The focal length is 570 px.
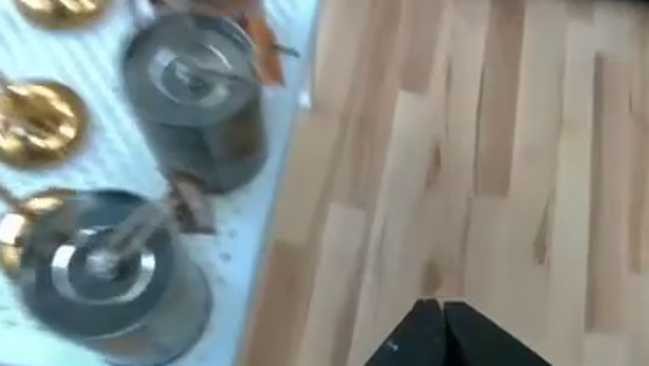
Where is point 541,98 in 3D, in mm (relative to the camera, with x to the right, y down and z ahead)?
(246, -95, 629)

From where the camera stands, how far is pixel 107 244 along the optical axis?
0.913 feet

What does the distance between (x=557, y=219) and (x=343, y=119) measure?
24.6 centimetres

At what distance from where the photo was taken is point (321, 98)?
0.612 meters

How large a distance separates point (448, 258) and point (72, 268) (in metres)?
0.362

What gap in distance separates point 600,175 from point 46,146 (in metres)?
0.520

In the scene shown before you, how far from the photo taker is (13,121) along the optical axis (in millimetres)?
396

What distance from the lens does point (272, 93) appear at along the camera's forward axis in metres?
0.428

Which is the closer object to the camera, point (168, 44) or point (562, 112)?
point (168, 44)

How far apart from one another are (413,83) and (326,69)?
0.096 m

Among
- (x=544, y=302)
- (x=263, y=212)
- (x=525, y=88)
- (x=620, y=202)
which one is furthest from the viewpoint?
(x=525, y=88)

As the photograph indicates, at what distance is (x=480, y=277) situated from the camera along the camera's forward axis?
536 millimetres

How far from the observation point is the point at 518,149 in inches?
23.59

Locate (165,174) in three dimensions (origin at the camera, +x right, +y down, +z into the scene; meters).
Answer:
(-0.101, -0.005, 0.380)

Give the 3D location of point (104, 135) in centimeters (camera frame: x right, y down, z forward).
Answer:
(-14.7, -3.0, 40.5)

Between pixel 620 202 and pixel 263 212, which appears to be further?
pixel 620 202

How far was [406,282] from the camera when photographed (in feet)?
1.743

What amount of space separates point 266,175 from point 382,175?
20.3 cm

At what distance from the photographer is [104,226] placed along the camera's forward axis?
28.3 centimetres

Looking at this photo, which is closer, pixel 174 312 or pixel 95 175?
pixel 174 312

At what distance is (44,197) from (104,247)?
0.125 m

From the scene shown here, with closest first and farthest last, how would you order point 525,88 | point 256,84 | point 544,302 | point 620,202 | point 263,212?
point 256,84, point 263,212, point 544,302, point 620,202, point 525,88

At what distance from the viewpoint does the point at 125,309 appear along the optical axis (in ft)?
0.881
